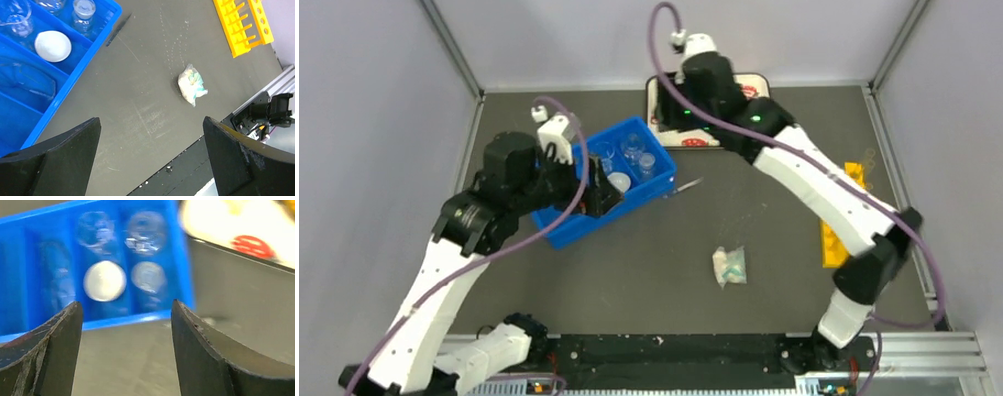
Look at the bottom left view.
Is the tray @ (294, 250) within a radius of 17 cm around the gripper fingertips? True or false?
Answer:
false
